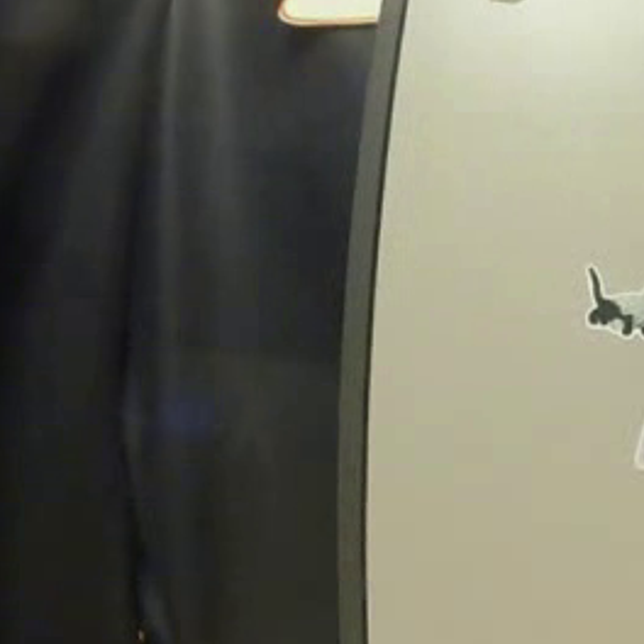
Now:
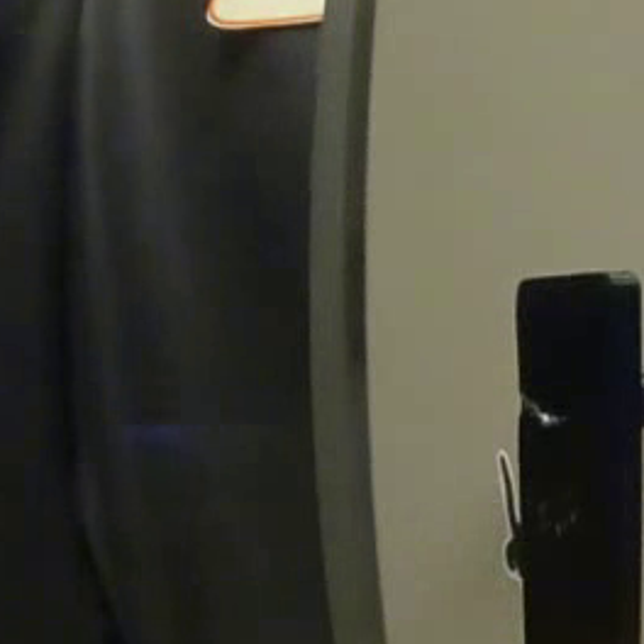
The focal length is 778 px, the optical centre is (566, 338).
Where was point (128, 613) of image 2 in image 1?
[155, 522]
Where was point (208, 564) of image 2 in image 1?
[234, 479]
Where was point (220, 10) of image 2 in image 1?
[290, 9]
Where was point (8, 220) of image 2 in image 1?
[99, 171]
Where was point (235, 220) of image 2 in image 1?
[291, 186]
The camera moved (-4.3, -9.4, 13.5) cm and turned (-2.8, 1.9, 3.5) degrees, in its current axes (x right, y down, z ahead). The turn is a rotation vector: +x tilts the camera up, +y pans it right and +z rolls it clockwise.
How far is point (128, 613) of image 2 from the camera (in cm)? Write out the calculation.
In image 1: (155, 522)
Lens distortion: too large to triangulate
Estimated depth ≈ 71.5 cm
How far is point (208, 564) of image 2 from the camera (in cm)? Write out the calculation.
In image 1: (234, 479)
Lens distortion: too large to triangulate
Estimated depth ≈ 72.9 cm
